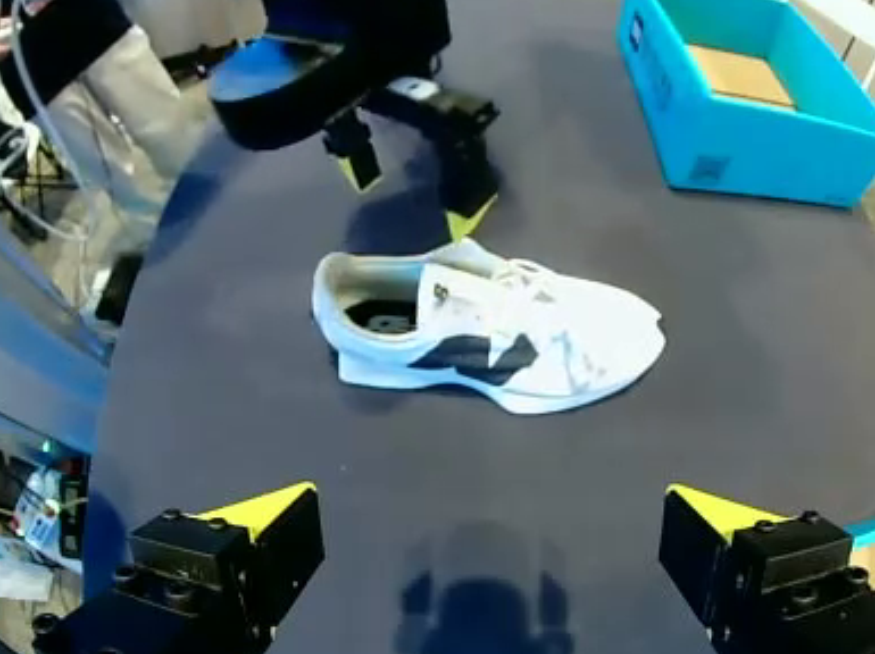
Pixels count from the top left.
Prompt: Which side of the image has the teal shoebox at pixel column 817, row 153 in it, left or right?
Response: right

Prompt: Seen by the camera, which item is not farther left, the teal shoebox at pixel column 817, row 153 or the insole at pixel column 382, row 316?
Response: the teal shoebox

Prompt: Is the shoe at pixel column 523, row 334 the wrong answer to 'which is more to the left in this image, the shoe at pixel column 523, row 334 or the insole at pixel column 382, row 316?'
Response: yes

